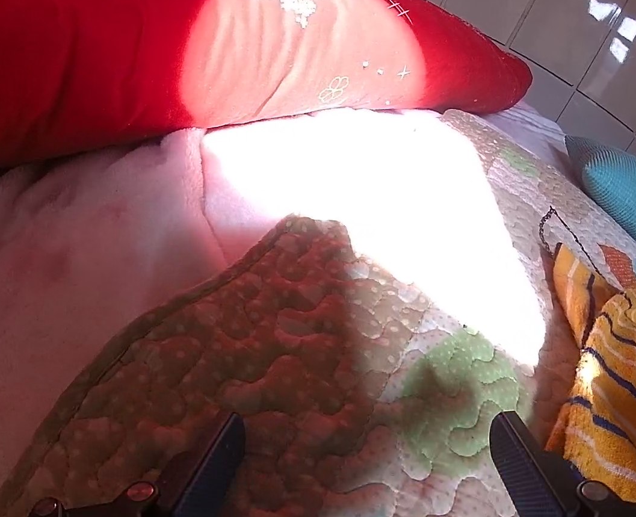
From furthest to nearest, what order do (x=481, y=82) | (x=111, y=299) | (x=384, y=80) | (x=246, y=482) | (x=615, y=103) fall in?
(x=615, y=103) → (x=481, y=82) → (x=384, y=80) → (x=111, y=299) → (x=246, y=482)

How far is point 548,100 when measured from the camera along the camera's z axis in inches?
61.82

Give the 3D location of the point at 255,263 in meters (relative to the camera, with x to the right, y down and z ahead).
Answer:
(-0.030, 0.002, 0.174)

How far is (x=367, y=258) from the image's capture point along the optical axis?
0.203 m

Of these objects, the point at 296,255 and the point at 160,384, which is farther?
the point at 296,255

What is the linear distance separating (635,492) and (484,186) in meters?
0.310

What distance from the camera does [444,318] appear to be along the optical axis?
0.186 m

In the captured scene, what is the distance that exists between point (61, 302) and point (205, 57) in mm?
170

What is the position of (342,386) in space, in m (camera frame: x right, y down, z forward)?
(0.009, 0.050, 0.138)

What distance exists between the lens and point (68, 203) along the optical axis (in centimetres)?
18.5

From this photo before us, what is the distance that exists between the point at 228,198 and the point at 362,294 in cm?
9.7

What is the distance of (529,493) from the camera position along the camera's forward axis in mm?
67

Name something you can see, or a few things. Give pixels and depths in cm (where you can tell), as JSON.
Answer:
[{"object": "large red pillow", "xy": [161, 44], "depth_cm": 18.4}, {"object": "pink blanket", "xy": [11, 284]}]

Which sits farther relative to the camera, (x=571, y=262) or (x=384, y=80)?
(x=384, y=80)

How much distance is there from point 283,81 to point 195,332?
0.219 meters

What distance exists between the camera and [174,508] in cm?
6.1

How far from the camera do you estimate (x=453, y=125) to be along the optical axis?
1.514ft

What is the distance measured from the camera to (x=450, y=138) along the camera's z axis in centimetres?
41.7
